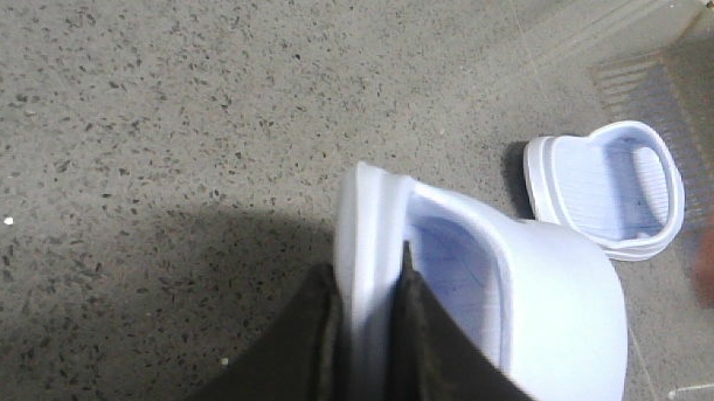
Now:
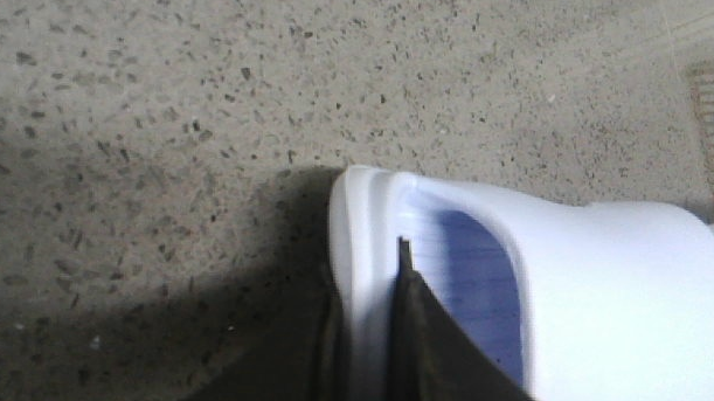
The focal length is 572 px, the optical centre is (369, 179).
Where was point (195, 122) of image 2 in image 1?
[216, 190]
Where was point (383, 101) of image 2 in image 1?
[325, 156]
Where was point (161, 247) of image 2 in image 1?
[211, 264]
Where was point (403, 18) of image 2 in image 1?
[329, 98]
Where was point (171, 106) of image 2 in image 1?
[201, 183]
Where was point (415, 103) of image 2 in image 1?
[346, 153]
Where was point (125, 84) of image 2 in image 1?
[175, 175]
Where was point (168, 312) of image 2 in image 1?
[222, 299]
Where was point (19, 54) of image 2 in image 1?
[120, 169]
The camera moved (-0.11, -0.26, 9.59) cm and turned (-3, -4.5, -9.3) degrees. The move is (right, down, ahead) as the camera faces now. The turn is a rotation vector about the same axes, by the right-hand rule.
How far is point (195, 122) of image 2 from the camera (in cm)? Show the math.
In image 1: (216, 190)
Lens distortion: small
Corrected for the turn = (216, 190) rotated by (3, 4.5, 9.3) degrees = (266, 139)
Disparity in x = 266 - 195 = 71 px
Pixels from centre = 266 - 369 = -103 px
Depth = (focal length * move right - pixels from centre * move ahead) / disparity = (572 * (-0.11) - (-103) * 9.59) / 71 = (-62.92 - (-987.77)) / 71 = 924.85 / 71 = 13.0 cm
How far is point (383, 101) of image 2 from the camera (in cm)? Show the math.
In image 1: (325, 156)
Lens distortion: small
Corrected for the turn = (325, 156) rotated by (3, 4.5, 9.3) degrees = (376, 123)
Disparity in y = 123 - 101 = 22 px
Pixels from centre = 123 - 179 = -56 px
Depth = (focal length * move down - pixels from centre * move ahead) / disparity = (572 * (-0.26) - (-56) * 9.59) / 22 = (-148.72 - (-537.04)) / 22 = 388.32 / 22 = 17.7 cm
